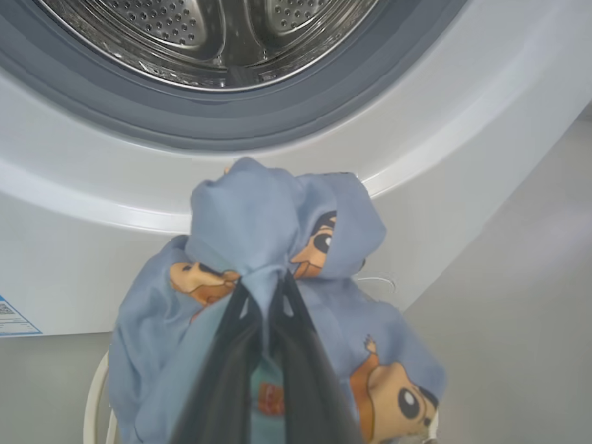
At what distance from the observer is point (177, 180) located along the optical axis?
27.0 cm

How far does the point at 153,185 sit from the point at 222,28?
36.6cm

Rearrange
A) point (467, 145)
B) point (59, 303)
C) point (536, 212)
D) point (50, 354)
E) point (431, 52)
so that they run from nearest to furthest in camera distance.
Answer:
point (431, 52), point (467, 145), point (59, 303), point (50, 354), point (536, 212)

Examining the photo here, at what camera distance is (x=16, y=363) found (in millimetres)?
374

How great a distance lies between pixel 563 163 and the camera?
3.367 feet

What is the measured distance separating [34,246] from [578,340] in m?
0.821

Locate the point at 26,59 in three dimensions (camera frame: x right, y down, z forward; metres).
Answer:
(-0.165, -0.101, 0.184)

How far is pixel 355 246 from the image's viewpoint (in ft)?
0.468

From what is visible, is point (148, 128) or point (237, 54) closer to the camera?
point (148, 128)

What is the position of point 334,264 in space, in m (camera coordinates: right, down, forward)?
(0.016, 0.018, 0.134)

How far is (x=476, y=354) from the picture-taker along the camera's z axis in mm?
511

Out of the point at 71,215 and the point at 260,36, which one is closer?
the point at 71,215

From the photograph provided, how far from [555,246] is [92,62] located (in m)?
0.912

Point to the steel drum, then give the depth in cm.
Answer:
[209,31], 50.9 cm

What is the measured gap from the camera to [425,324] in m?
0.534

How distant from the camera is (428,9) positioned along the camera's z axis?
0.697 ft

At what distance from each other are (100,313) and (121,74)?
27.7 centimetres

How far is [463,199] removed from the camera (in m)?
0.331
